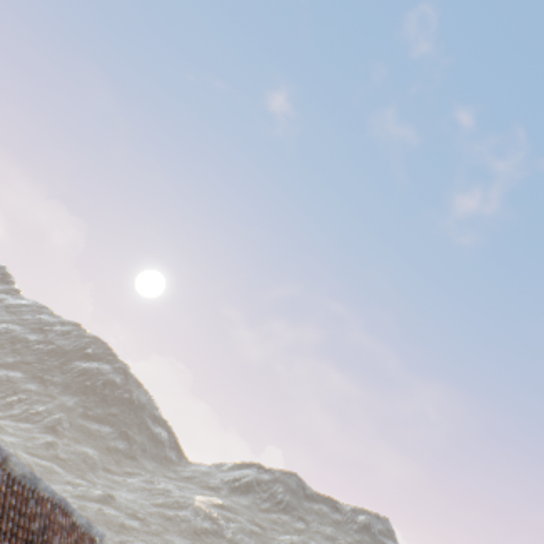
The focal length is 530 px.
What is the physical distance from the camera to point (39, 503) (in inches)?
439

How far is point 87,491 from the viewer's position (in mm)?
72944

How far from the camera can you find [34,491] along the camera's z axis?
11.1m

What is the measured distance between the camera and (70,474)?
7998 cm
